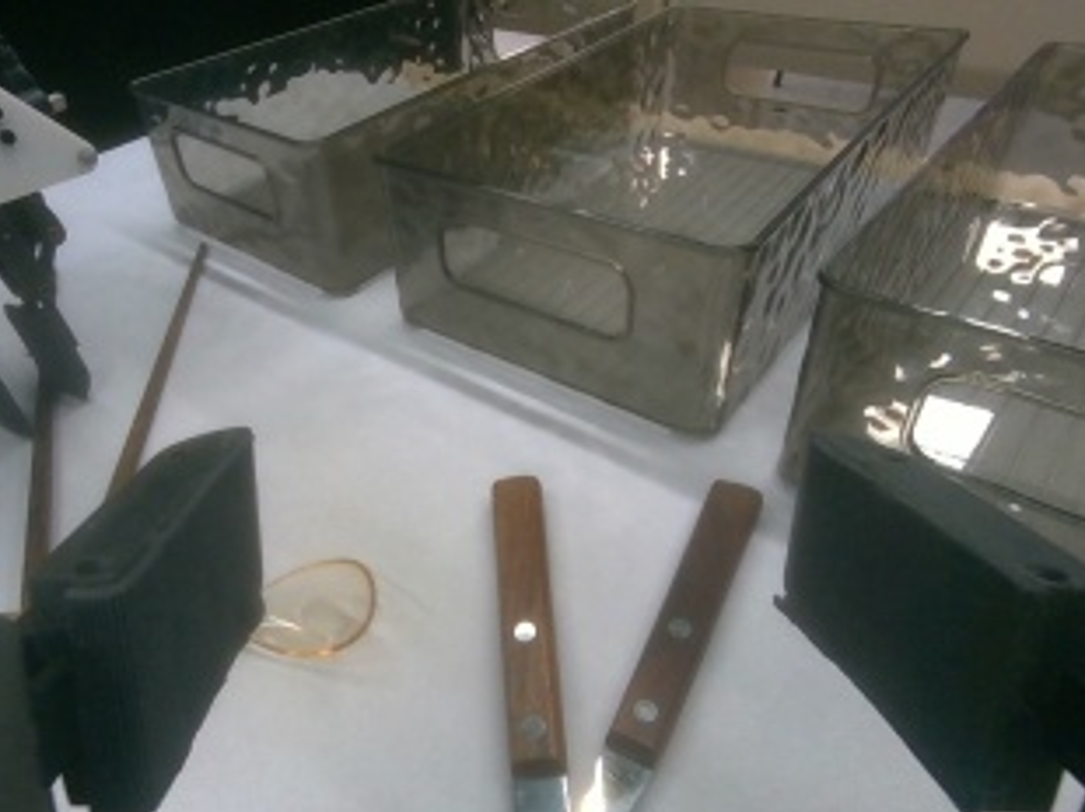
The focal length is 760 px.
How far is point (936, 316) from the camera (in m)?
0.187
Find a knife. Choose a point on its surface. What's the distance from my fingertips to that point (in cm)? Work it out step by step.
Where the fingertips would meet: at (514, 464), depth ≈ 11.2 cm
Knife: at (649, 712), depth ≈ 18.7 cm
Ahead = object depth - fingertip depth = 18.7 - 11.2 = 7.5 cm
Right of the fingertips ≈ 3.9 cm
Down from the fingertips ≈ 6.5 cm
Total distance = sqrt(ahead^2 + right^2 + down^2) = sqrt(7.5^2 + 3.9^2 + 6.5^2) = 10.7 cm
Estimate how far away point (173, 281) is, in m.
0.392
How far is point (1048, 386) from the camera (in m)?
0.179
